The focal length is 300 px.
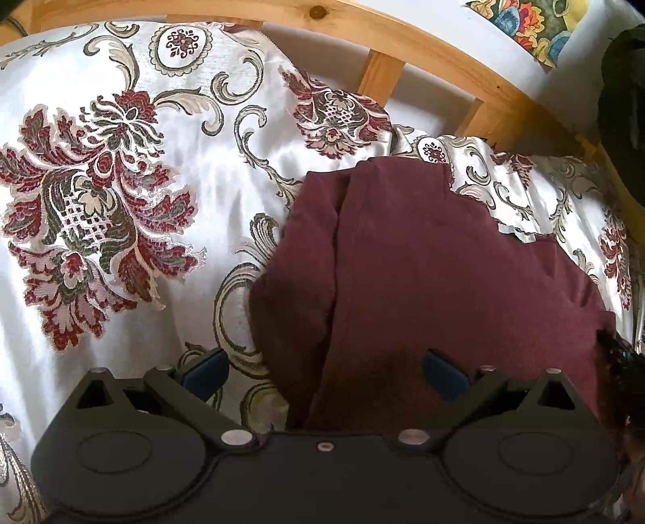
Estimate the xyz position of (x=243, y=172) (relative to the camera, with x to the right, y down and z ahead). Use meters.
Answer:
(-0.071, -0.089, 0.240)

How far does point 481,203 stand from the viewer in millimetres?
303

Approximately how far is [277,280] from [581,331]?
37.1 centimetres

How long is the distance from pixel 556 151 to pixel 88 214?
723 millimetres

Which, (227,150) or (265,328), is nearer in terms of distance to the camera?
(265,328)

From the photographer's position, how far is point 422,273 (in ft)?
0.76

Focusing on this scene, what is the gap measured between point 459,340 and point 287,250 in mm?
146

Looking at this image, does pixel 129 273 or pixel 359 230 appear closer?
pixel 129 273

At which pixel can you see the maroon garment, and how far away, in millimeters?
[423, 258], 238 millimeters

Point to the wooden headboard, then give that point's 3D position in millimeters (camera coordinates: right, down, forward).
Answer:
(423, 53), at (129, -298, 304)

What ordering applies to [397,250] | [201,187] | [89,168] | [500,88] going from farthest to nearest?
[500,88] → [397,250] → [201,187] → [89,168]

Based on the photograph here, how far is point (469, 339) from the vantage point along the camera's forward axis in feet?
0.71

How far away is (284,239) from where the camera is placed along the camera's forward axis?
0.21m

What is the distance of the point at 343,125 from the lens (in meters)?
0.33

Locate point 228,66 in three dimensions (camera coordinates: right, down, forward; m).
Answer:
(-0.099, -0.214, 0.240)

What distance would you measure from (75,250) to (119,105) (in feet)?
0.42

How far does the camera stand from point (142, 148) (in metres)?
0.18

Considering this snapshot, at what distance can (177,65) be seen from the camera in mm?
205

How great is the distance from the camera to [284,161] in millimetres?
281
